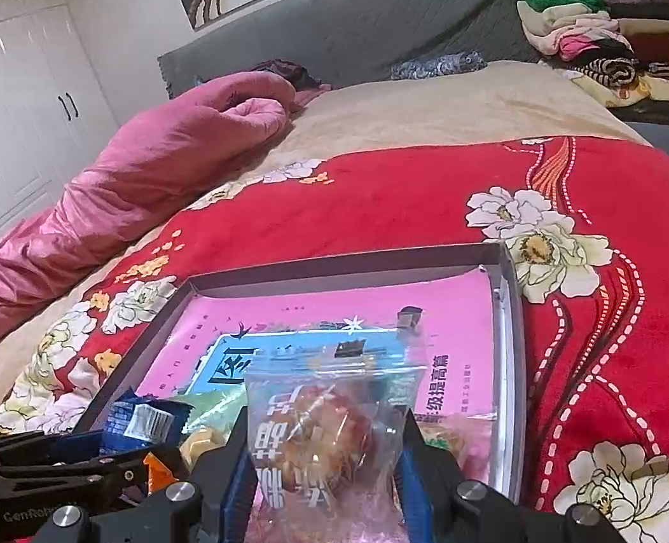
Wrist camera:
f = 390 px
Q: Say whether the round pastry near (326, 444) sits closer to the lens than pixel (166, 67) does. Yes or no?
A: yes
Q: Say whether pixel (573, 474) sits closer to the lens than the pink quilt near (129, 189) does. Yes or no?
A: yes
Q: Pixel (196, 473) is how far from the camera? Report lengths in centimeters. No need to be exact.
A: 8 cm
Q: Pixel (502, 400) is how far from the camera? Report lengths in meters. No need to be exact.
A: 0.19 m
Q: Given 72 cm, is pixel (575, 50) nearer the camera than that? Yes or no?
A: no
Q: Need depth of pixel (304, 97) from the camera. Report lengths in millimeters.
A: 1742 mm
